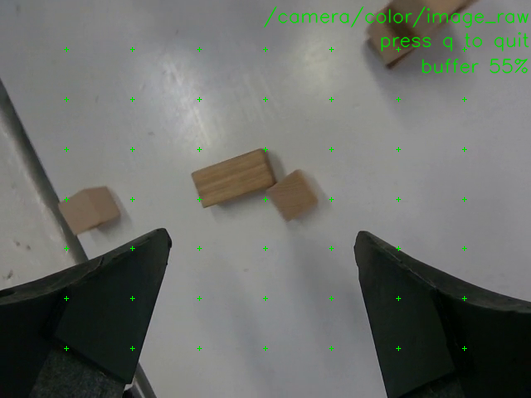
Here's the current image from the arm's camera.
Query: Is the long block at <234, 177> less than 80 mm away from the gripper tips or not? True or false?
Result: False.
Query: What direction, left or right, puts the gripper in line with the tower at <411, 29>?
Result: Right.
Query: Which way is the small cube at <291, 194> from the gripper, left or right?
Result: Right.
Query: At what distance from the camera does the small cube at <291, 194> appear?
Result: 258 mm.
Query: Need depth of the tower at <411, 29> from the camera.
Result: 200 mm.
